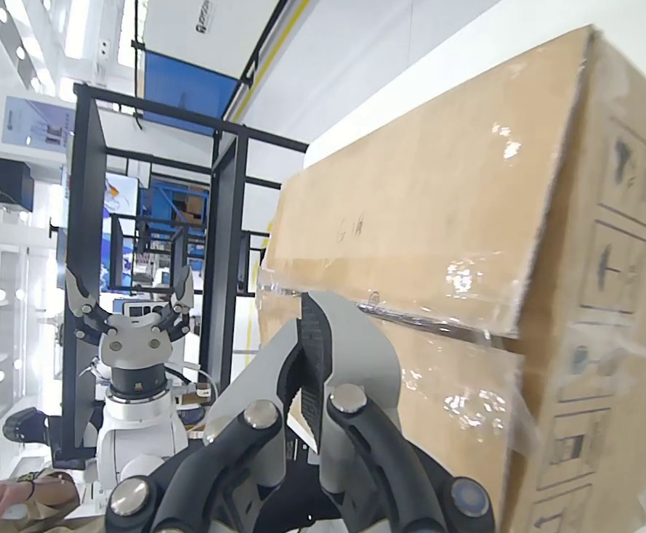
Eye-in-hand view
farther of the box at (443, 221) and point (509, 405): the box at (443, 221)
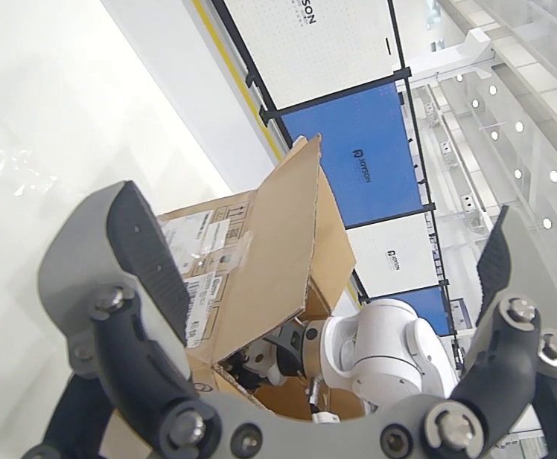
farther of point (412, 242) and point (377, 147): point (412, 242)
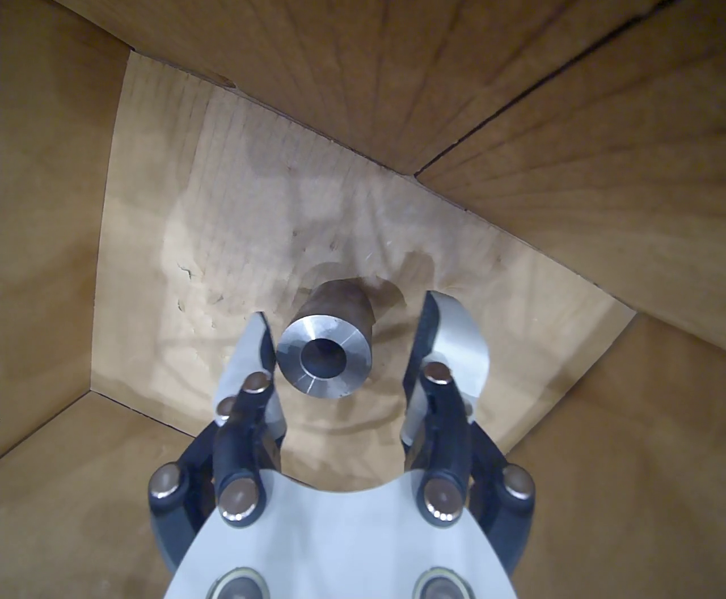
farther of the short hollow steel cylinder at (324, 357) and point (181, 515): the short hollow steel cylinder at (324, 357)
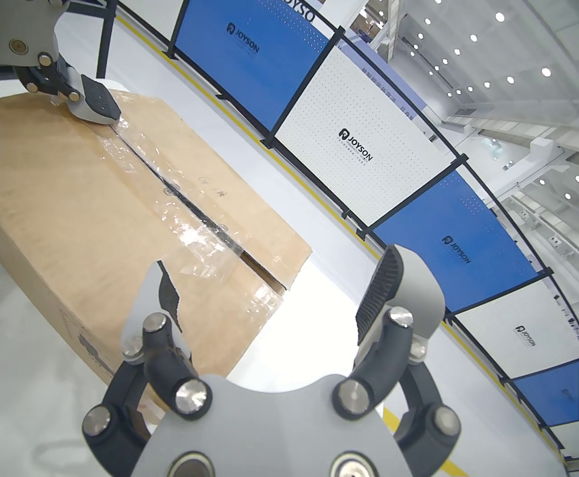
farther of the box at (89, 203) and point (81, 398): point (81, 398)
